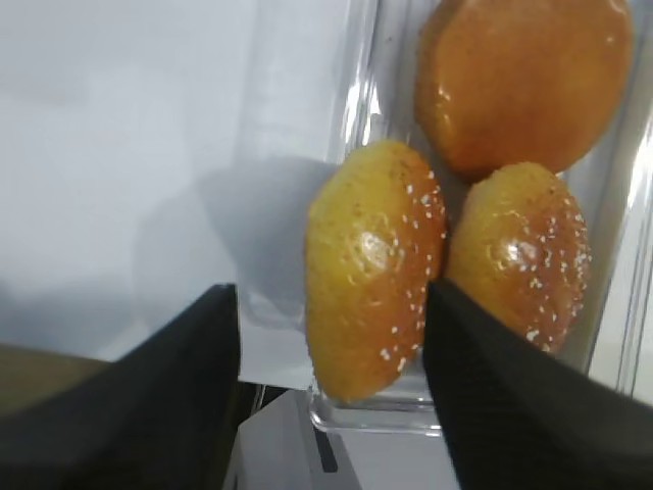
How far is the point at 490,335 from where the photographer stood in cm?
9.1

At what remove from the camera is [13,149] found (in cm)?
20.0

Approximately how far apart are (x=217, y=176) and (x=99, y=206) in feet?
0.162

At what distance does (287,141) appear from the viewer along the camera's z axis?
220 mm

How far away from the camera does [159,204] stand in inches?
8.34

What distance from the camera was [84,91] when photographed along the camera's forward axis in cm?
20.4

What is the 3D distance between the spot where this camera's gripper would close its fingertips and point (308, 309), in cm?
3.2

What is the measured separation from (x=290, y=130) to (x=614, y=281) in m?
0.182

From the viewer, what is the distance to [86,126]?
0.671 feet

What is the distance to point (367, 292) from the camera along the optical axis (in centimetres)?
14.8

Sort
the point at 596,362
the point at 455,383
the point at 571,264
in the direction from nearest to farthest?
the point at 455,383 → the point at 571,264 → the point at 596,362

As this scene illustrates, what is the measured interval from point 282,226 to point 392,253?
0.082m

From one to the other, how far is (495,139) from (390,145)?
58 millimetres

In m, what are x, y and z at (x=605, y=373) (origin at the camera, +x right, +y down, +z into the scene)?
(0.144, 0.079, 0.261)

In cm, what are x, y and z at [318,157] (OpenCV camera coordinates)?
(-0.4, -2.8, 22.3)

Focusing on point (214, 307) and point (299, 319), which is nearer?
point (214, 307)

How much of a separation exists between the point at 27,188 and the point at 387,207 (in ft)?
0.484

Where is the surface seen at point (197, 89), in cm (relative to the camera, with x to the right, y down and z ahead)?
(-5.5, -5.5, 21.2)

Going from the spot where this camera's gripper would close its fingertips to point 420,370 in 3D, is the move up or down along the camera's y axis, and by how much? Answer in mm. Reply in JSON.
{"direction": "down", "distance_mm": 43}

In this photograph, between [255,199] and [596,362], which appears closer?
[255,199]

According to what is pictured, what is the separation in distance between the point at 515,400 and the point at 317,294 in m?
0.083

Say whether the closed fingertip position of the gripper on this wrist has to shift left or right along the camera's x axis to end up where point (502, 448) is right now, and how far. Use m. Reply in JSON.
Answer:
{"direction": "right", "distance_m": 0.025}

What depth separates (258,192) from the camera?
0.719 ft

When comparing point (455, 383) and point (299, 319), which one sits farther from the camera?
point (299, 319)

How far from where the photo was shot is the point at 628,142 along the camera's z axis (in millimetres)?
248

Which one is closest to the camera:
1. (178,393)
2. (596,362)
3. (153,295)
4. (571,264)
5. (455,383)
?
(178,393)

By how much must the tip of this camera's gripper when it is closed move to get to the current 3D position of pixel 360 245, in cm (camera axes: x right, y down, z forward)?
(0.9, -2.1, 2.6)
